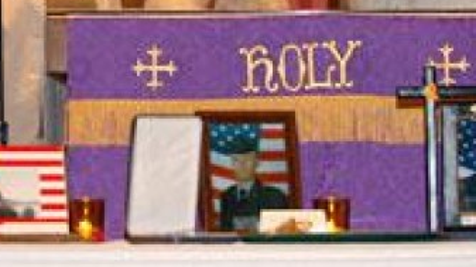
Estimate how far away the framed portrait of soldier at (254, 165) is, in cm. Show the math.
Edges: (249, 112), (249, 233)
True size ~ 23.8 cm
Size in pixels = 233 - 112 = 121 px
Focal length ~ 2230 px
Depth = focal length * true size / size in pixels = 2230 * 23.8 / 121 = 438.6 cm
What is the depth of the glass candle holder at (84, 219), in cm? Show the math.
Edges: (86, 196), (86, 241)
True size ~ 7.9 cm
Size in pixels = 241 - 196 = 45 px
Depth = focal length * true size / size in pixels = 2230 * 7.9 / 45 = 391.5 cm
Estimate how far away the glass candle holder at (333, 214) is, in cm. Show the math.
Edges: (334, 193), (335, 231)
True size ~ 6.9 cm
Size in pixels = sqrt((335 - 334)**2 + (231 - 193)**2) = 38 px
Depth = focal length * true size / size in pixels = 2230 * 6.9 / 38 = 404.9 cm
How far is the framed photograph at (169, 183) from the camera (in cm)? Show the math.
Edges: (167, 115), (160, 237)
True size ~ 20.9 cm
Size in pixels = sqrt((167 - 160)**2 + (237 - 115)**2) = 122 px
Depth = focal length * true size / size in pixels = 2230 * 20.9 / 122 = 382.0 cm
